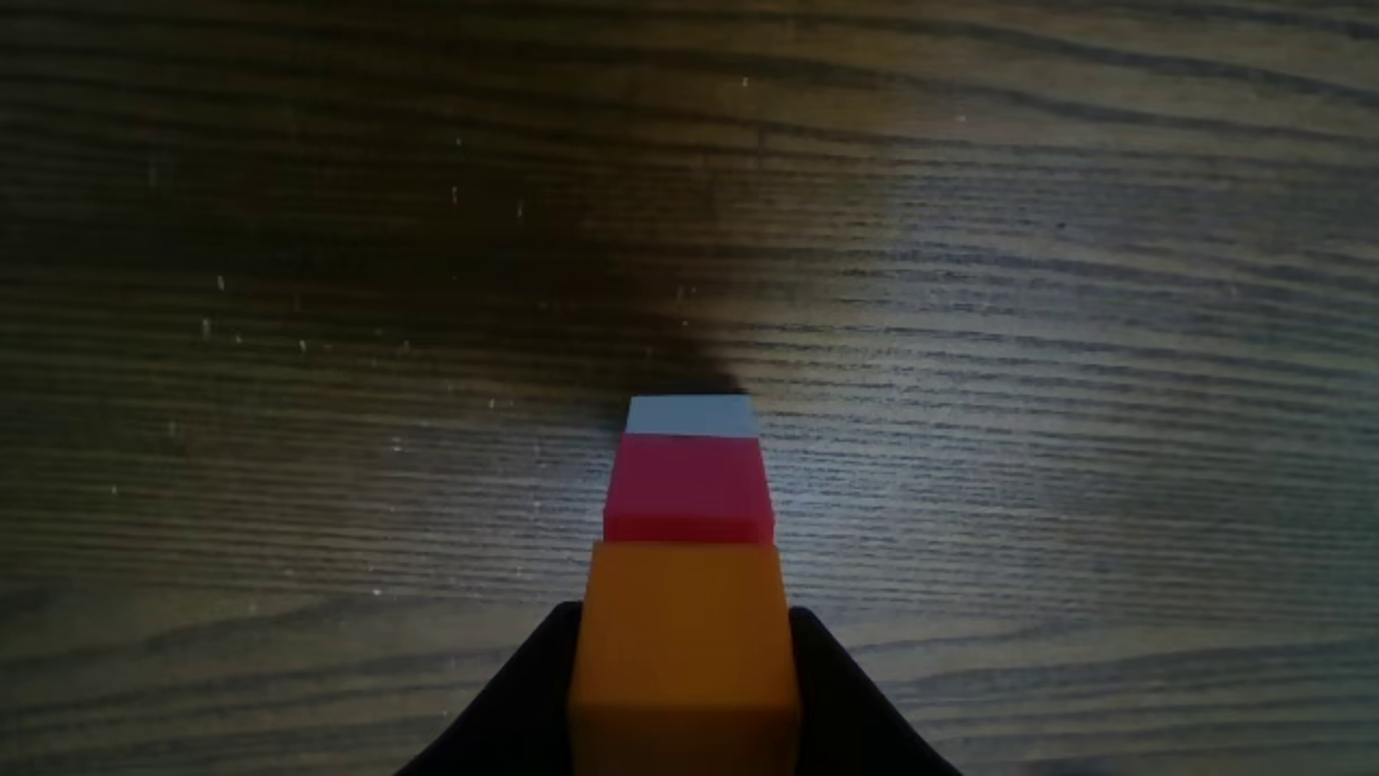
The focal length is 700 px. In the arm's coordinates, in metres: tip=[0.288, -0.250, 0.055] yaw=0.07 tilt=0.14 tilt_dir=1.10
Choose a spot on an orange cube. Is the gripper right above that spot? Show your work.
Orange cube: pixel (681, 686)
Spot straight below the gripper: (676, 648)
Gap right in the image ~ 0.001 m
Gap up in the image ~ 0.008 m (measured in the arm's xy plane; from this camera angle, the point appears below the landing spot)
Image right, in the arm's axes = (cos(yaw), sin(yaw)) = (cos(0.07), sin(0.07)) = (0.998, 0.070)
Image up, in the arm's axes = (-sin(yaw), cos(yaw)) = (-0.070, 0.998)
Move = gap right * image right + gap up * image up = 0.001 * (0.998, 0.070) + 0.008 * (-0.070, 0.998) = (0.000, 0.008) m
New position = tip + move = (0.288, -0.250) + (0.000, 0.008) = (0.288, -0.242) m
Length of the move = sqrt(0.000**2 + 0.008**2) = 0.008 m
Lined up (within 0.02 m)? 0.008 < 0.02, so yes
